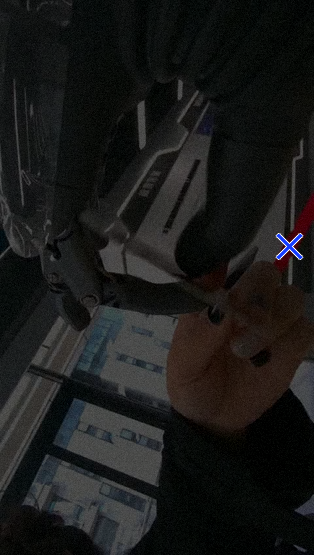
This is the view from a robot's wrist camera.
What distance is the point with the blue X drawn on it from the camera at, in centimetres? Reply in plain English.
Depth: 102.7 cm.
